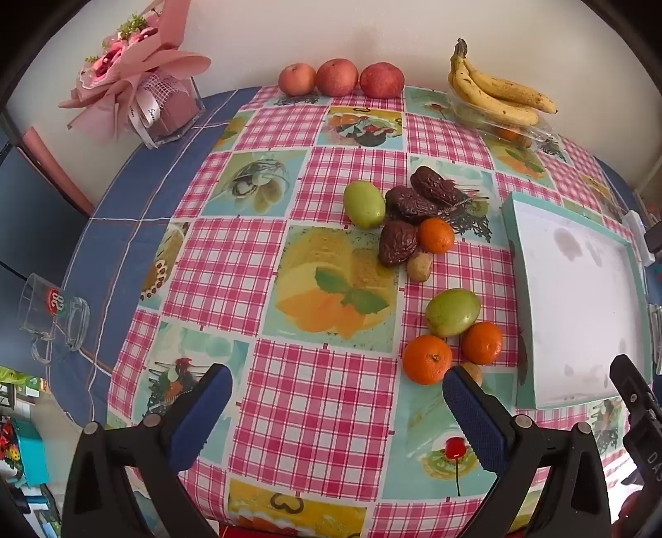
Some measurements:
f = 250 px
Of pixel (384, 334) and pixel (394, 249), pixel (384, 334) is lower.
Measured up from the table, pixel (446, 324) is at 2.7 cm.
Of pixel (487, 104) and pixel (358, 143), pixel (487, 104) is higher.
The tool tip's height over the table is 7.3 cm.
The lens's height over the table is 20.7 cm.
